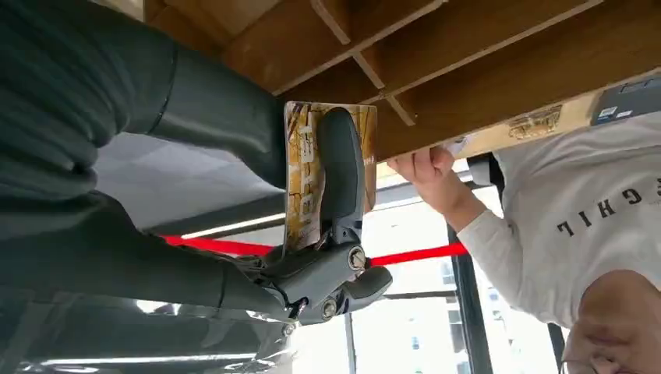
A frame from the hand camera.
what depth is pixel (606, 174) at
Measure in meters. 0.692
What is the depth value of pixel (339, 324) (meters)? 3.724
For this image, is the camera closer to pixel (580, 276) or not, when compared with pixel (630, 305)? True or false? False.
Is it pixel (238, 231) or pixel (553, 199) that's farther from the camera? pixel (238, 231)
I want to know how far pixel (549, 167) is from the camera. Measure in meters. 0.762
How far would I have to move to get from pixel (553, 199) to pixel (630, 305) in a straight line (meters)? 0.236
